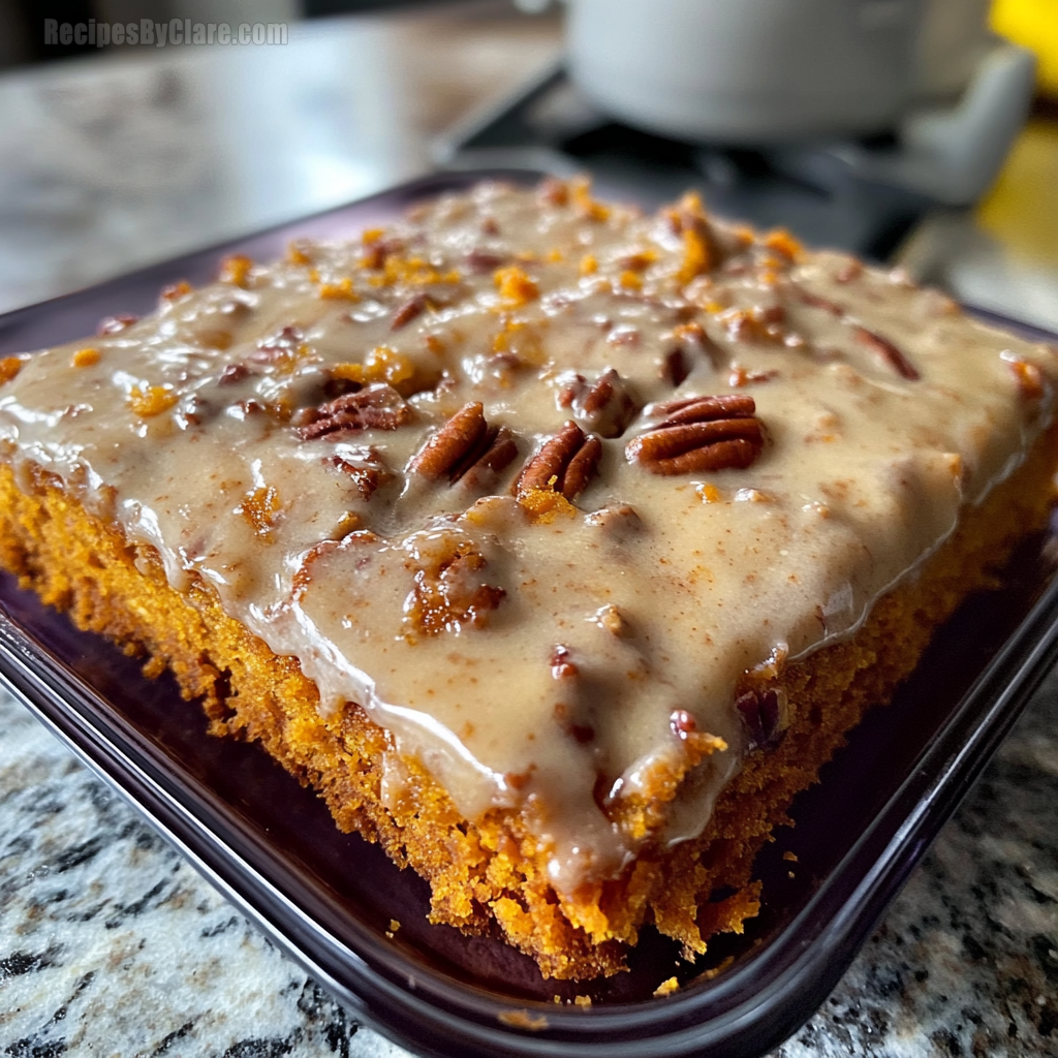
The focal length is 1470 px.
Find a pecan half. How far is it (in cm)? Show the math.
Position in the image: (701, 436)
Edges: (625, 453), (759, 423)
Apparent size = √((759 − 625)² + (453 − 423)²) = 137 px
True size ≈ 3.0 cm
Depth = focal length × true size ÷ apparent size = 1470 × 3.0 ÷ 137 = 32.2 cm
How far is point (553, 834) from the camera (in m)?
0.276
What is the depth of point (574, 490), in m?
0.311
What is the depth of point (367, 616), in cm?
29.1
